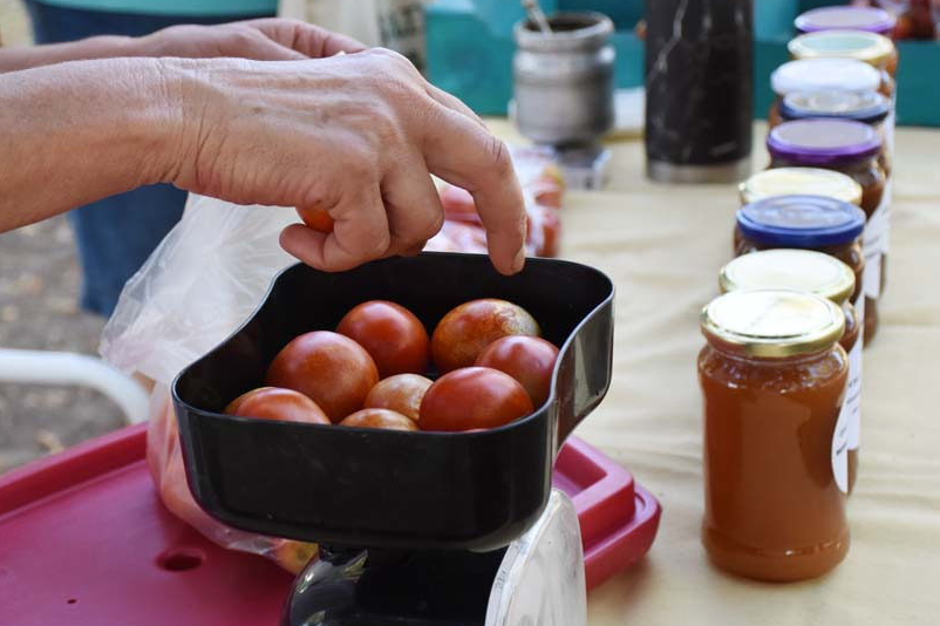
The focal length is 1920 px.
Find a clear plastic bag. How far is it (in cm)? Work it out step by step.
Pixel: (195, 325)
Opposite edges: (198, 198), (198, 529)
Span in pixels = 529 − 198 = 331 px
Real span ≈ 17.7 cm
Distance = focal length × real span / span in pixels = 1920 × 17.7 / 331 = 102.7 cm
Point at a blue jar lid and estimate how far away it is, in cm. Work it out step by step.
Pixel: (801, 222)
Opposite edges: (737, 219), (863, 223)
Span in pixels = √((863 − 737)² + (223 − 219)²) = 126 px
Real span ≈ 6.9 cm
Distance = focal length × real span / span in pixels = 1920 × 6.9 / 126 = 105.1 cm
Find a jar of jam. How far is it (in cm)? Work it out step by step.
Pixel: (771, 435)
Opposite edges: (769, 290), (776, 580)
Span in pixels = √((776 − 769)² + (580 − 290)²) = 290 px
Real span ≈ 14.3 cm
Distance = focal length × real span / span in pixels = 1920 × 14.3 / 290 = 94.7 cm
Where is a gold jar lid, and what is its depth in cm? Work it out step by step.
Pixel: (772, 322)
Opposite edges: (702, 321), (845, 324)
Span in pixels = √((845 − 702)² + (324 − 321)²) = 143 px
Real span ≈ 7.0 cm
Distance = focal length × real span / span in pixels = 1920 × 7.0 / 143 = 94.0 cm
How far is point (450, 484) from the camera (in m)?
0.73
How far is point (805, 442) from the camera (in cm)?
93.6
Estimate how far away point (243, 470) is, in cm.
75.5
